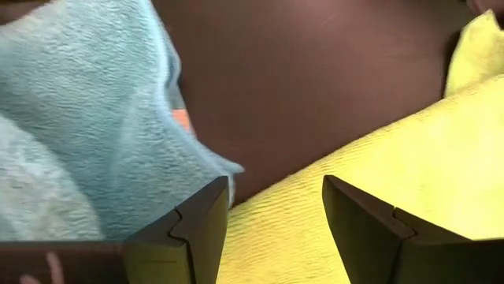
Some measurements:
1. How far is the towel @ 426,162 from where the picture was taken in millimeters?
I'd estimate 174 mm.
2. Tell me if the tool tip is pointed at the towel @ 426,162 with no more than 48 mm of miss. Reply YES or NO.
NO.
